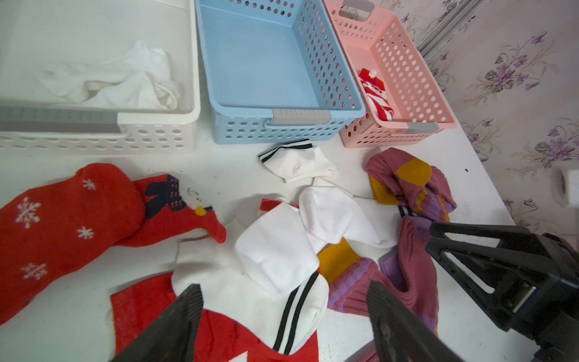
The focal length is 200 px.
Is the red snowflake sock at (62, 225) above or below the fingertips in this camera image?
above
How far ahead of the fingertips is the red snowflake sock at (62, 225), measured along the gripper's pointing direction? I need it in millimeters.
about 76 mm
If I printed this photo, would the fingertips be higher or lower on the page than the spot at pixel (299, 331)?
higher
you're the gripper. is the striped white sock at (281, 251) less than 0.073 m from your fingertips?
nope
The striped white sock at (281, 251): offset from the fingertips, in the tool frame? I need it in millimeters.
4 mm left, 77 mm down, 101 mm forward
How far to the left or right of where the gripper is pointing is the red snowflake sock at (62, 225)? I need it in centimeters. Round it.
19 cm left
